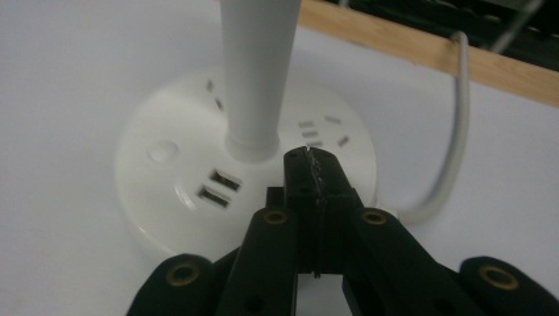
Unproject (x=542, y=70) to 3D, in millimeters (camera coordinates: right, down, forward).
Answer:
(267, -89, 289)

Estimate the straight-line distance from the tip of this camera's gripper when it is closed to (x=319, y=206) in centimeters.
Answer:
3.6

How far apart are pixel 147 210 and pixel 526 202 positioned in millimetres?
201

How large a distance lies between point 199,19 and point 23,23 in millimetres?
125

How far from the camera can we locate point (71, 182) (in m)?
0.140

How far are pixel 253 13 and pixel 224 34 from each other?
0.54 inches

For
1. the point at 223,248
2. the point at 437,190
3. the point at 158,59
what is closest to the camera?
the point at 223,248

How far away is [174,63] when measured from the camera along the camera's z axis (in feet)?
0.657

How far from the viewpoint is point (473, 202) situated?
0.526ft

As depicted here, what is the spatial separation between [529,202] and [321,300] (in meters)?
0.139

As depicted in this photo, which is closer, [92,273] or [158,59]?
[92,273]

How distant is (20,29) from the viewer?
8.04 inches

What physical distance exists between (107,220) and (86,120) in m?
0.068

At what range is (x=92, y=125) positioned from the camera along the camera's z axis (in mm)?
162

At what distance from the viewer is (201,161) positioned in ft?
0.396

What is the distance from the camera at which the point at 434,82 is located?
0.223 meters

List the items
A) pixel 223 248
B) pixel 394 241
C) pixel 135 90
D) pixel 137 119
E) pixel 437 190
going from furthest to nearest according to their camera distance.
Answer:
pixel 135 90 > pixel 437 190 > pixel 137 119 > pixel 223 248 > pixel 394 241

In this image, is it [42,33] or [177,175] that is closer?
[177,175]

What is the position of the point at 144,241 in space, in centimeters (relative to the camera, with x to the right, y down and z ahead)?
(-4.8, 3.0, 10.2)

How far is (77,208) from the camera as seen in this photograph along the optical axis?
0.133 metres

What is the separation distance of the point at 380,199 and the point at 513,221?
7.4 cm

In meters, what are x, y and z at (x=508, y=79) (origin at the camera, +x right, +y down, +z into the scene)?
(0.221, -0.075, 0.274)

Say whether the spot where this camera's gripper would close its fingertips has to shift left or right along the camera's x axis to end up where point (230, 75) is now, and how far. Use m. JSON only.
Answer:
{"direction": "left", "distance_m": 0.025}

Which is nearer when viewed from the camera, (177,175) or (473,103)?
(177,175)

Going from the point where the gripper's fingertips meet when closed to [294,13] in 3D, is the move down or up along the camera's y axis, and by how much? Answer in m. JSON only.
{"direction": "up", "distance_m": 0.046}

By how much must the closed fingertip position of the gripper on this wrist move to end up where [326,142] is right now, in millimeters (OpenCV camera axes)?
(13, -14, 22)

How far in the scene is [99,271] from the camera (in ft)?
0.388
